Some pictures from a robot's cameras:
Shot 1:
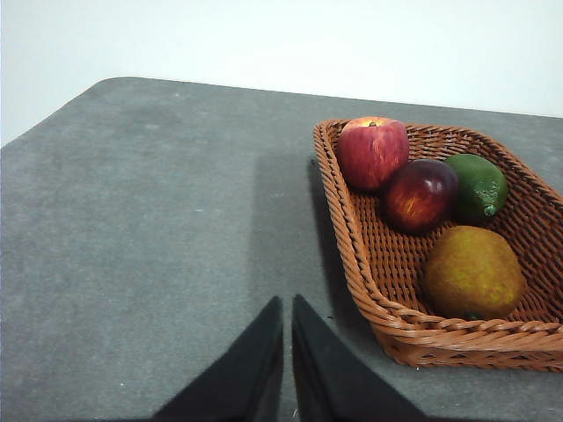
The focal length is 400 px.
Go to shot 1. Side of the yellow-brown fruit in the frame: right.
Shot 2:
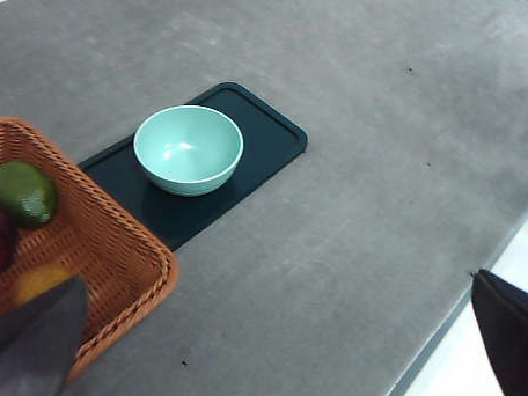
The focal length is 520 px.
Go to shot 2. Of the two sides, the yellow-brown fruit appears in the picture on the left.
